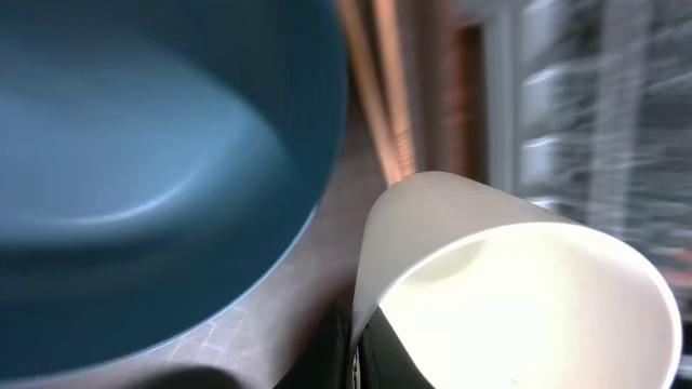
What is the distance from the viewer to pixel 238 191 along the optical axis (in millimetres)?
180

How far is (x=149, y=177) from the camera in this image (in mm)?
169

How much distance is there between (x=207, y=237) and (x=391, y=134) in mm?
134

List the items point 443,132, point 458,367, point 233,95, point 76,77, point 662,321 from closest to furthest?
point 662,321
point 458,367
point 76,77
point 233,95
point 443,132

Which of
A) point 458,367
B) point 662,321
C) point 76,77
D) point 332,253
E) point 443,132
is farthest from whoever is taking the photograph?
point 443,132

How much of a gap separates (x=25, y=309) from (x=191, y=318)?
60mm

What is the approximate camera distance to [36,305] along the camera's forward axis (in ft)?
0.438

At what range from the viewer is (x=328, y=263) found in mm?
237

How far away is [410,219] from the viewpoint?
105 mm

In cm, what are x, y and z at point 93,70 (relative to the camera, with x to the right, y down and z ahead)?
(-11.0, -5.4, 15.0)

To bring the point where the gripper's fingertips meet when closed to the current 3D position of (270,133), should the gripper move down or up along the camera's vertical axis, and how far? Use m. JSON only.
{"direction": "up", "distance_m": 0.066}

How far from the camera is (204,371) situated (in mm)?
206

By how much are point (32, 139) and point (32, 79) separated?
2.4 centimetres

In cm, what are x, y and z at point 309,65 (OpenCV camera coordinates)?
(-1.8, -6.1, 16.4)

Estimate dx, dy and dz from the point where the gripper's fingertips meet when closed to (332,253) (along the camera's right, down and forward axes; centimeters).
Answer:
(-1.0, 0.5, 14.2)

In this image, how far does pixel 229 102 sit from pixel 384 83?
0.324ft

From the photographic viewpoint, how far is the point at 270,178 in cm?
17.7

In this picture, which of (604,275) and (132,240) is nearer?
(604,275)

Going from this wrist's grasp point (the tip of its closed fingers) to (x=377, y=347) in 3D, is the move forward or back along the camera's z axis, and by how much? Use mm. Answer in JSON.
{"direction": "back", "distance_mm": 26}

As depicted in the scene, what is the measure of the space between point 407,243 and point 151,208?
0.139m

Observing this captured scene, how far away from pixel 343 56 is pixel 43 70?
0.404ft

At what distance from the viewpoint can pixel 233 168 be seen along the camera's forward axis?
186mm

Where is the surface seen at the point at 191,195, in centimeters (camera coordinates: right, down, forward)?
(-8.0, 0.0, 17.9)

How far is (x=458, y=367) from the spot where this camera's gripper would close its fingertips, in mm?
49

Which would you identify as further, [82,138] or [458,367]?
[82,138]

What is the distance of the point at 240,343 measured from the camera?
21.4 cm
